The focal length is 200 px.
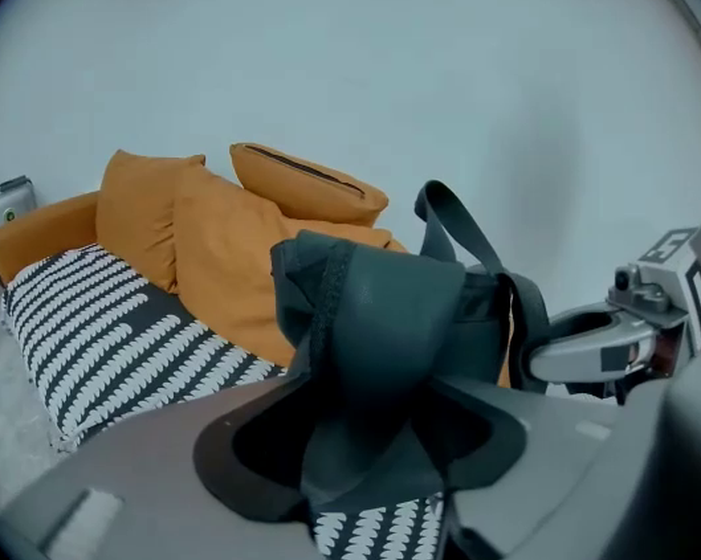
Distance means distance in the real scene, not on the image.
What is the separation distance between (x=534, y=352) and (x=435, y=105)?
1.771 feet

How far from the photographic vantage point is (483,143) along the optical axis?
370 mm

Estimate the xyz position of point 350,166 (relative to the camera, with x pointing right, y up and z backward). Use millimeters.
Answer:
(-4, 290, -469)

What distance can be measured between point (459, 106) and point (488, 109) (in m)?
0.076

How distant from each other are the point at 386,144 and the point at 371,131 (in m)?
0.049

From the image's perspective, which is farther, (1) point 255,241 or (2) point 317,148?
(2) point 317,148

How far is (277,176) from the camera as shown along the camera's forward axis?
1.251ft

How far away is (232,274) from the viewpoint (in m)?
0.381

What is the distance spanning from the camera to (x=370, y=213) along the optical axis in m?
0.381

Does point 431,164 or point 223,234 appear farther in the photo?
point 431,164

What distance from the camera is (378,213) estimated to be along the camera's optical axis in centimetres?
38.8

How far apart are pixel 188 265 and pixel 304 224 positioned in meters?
0.317

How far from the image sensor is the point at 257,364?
457 mm

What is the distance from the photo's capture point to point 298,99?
1.352ft

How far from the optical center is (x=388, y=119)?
1.312 ft

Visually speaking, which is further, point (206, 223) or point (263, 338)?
point (263, 338)

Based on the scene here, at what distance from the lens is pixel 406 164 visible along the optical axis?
44.0 cm

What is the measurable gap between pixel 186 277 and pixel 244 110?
1.600ft

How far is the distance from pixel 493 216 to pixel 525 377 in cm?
48.1

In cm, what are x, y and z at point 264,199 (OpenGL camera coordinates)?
(-18.7, 17.3, -40.0)

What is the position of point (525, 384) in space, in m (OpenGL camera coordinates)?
(0.124, -0.077, -0.104)
